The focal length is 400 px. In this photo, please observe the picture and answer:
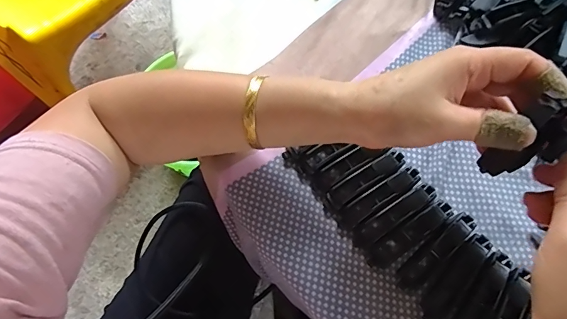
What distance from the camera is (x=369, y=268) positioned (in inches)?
12.17

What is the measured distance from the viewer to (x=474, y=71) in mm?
229

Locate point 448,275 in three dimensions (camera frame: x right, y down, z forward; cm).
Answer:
(12.4, 8.8, 29.9)

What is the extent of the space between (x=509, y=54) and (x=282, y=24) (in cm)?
22.4

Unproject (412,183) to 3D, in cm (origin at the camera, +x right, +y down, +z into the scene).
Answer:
(10.3, 1.9, 31.7)

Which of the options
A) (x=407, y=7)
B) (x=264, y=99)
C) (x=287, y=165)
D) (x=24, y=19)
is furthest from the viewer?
(x=24, y=19)

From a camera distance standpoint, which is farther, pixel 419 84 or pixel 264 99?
pixel 264 99

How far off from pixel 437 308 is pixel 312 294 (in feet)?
0.306

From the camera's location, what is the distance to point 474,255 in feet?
0.968

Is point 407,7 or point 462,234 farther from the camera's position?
point 407,7

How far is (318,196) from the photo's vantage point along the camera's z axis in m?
0.333

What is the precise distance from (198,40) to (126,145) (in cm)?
14.8

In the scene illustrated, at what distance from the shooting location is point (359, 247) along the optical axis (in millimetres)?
315

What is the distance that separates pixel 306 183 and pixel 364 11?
186mm

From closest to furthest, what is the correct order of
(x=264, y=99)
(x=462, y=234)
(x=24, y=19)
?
(x=264, y=99)
(x=462, y=234)
(x=24, y=19)

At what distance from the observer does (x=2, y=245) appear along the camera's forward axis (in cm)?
21.6

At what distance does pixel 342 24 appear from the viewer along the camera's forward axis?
15.24 inches

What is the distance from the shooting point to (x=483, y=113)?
0.228 m

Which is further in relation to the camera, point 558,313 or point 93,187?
point 93,187

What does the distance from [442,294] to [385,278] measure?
4.3cm

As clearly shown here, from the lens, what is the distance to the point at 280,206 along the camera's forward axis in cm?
32.9

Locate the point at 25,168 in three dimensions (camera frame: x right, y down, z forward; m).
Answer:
(-0.162, 0.006, 0.250)

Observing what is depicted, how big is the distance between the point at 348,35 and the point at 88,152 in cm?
25.2
